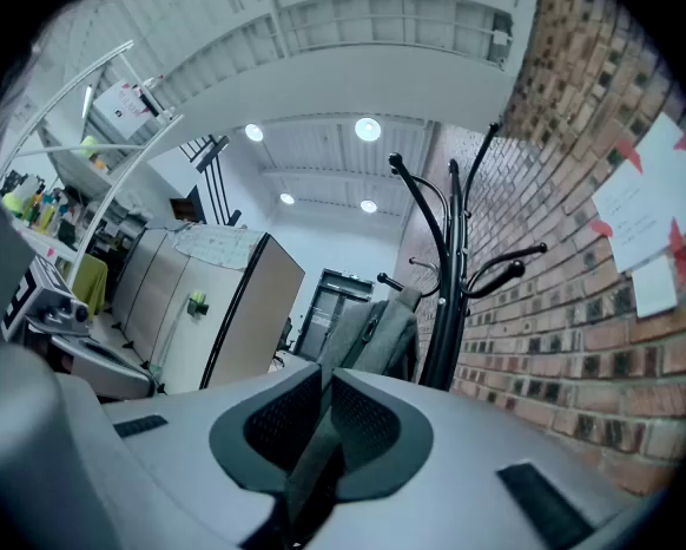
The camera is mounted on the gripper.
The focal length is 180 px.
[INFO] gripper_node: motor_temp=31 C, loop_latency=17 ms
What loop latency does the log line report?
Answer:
The log line reports a loop latency of 17 ms.
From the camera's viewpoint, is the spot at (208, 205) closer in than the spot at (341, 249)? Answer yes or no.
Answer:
yes
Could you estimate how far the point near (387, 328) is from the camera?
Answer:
~0.21 metres
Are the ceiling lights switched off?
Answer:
No, they are lit.
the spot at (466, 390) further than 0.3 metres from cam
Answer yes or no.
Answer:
yes
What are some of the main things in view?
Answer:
A black coat rack, grey fabric held in the gripper, a wall with papers taped to it, a pale partition, cluttered shelves, a door and ceiling lights.
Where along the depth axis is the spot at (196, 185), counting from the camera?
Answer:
~2.47 metres
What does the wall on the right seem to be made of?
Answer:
Brick
